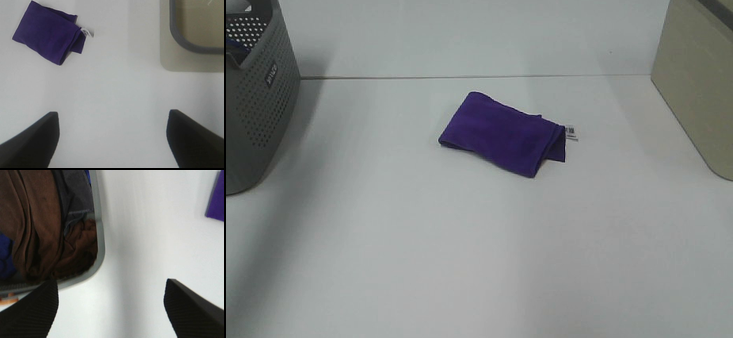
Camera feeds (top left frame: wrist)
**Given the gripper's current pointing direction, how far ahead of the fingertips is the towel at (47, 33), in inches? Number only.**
16

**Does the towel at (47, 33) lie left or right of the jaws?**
left

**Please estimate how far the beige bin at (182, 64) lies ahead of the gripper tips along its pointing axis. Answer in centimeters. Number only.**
25

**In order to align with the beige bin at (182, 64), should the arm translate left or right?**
right

